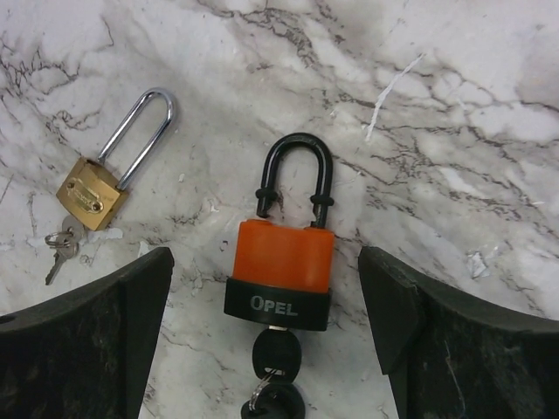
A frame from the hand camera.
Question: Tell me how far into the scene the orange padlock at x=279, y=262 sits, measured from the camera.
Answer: 143 mm.

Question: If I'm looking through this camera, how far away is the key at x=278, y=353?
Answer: 151 mm.

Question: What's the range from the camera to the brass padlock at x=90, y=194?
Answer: 172 mm.

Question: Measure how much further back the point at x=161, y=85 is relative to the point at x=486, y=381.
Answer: 110 mm.

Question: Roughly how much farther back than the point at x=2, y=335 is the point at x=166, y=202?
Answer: 117 mm.

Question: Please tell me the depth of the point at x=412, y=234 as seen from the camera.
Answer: 151 mm.

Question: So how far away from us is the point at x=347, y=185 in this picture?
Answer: 156 mm.

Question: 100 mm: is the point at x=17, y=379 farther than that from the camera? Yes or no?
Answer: No.

